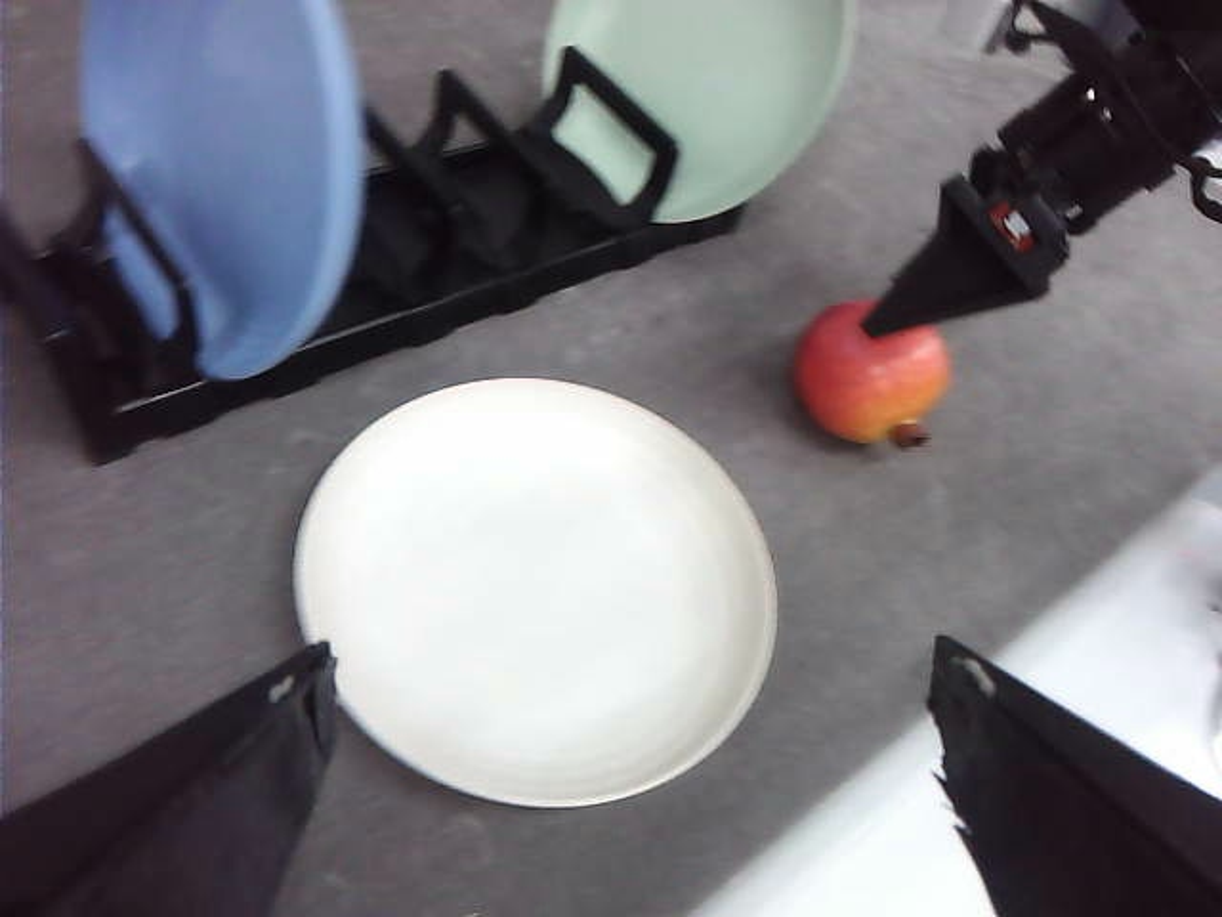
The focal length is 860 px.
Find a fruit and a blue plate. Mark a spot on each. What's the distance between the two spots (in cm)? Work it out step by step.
Fruit: at (867, 390), depth ≈ 45.1 cm
Blue plate: at (218, 104), depth ≈ 38.8 cm
Offset across the image ≈ 33.0 cm
Depth offset = 45.1 - 38.8 = 6.3 cm
Distance = √(offset across the image² + depth offset²) = √(33.0² + 6.3²) = 33.6 cm
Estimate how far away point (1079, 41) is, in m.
0.36
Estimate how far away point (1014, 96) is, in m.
0.81
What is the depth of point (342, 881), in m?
0.31
